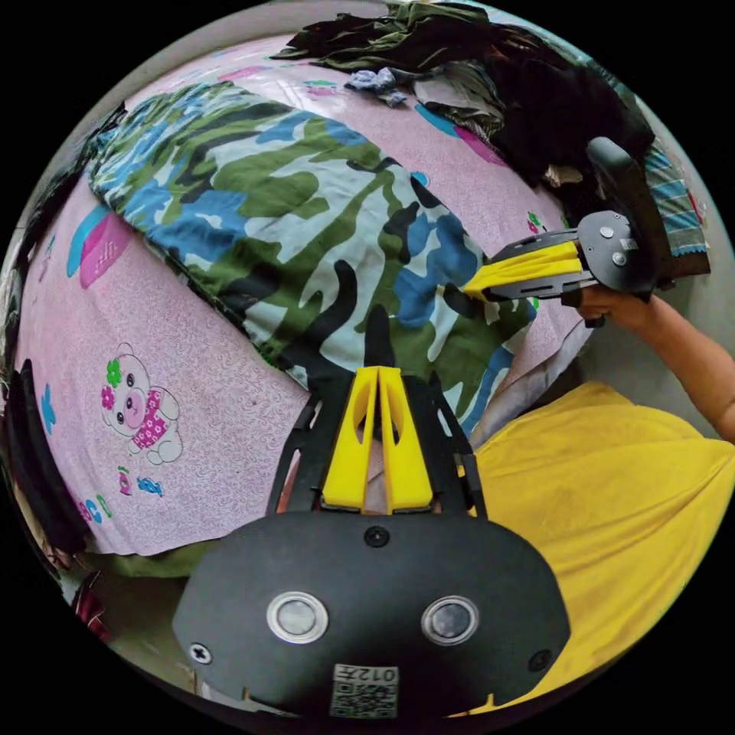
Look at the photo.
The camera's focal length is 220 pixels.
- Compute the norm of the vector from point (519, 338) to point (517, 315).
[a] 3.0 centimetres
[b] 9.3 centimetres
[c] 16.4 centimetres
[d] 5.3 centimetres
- a
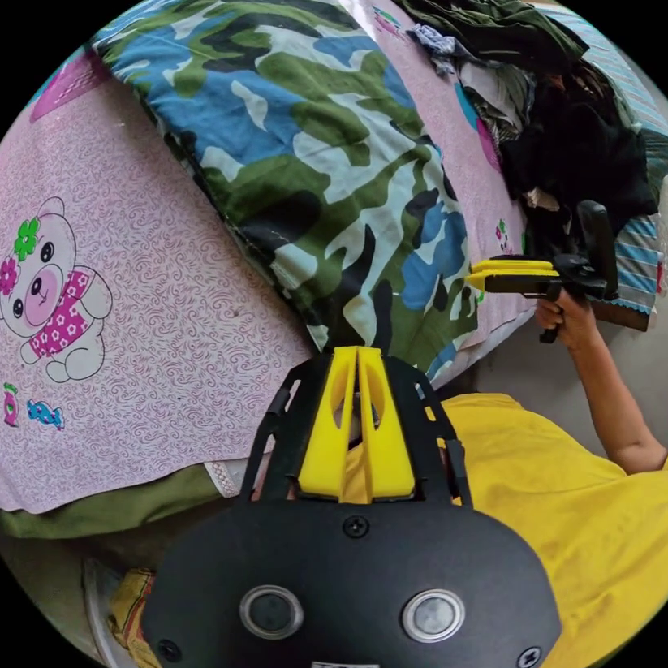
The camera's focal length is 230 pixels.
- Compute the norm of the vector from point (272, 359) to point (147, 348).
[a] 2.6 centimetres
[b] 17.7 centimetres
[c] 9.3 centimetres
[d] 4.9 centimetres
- c
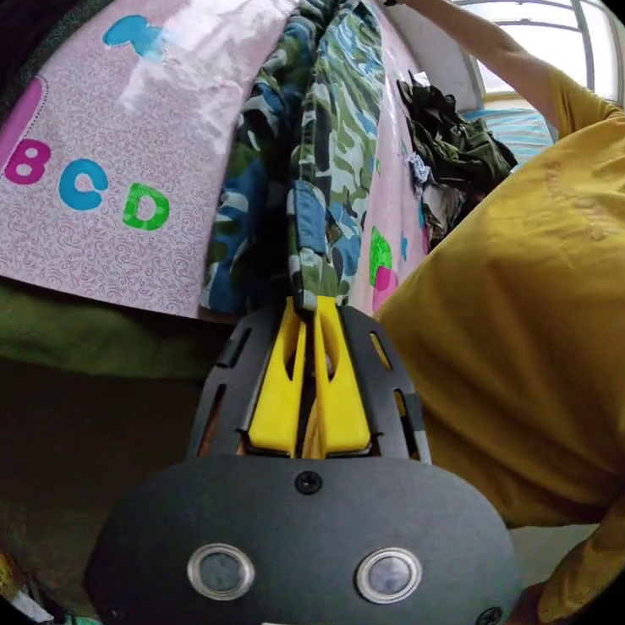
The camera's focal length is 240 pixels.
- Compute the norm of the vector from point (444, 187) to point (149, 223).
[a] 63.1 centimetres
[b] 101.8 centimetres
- b
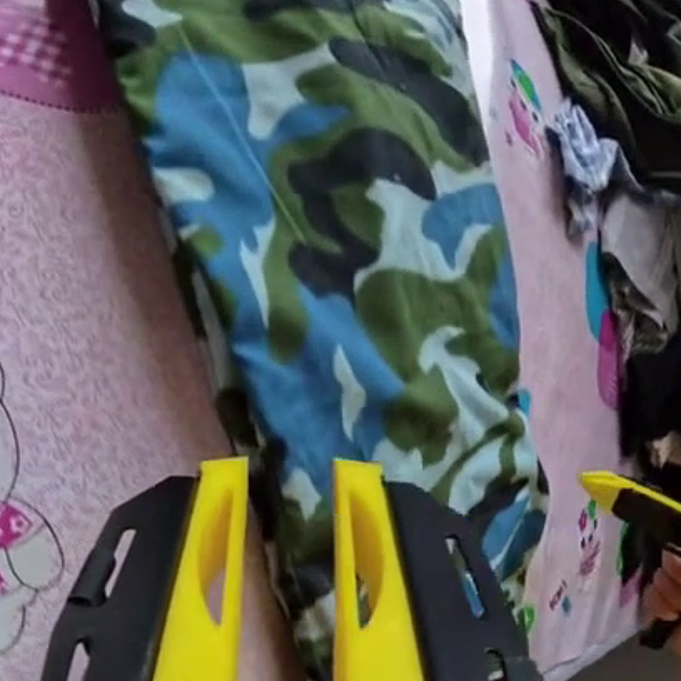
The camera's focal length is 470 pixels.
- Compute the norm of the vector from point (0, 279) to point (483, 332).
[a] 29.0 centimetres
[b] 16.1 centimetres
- a
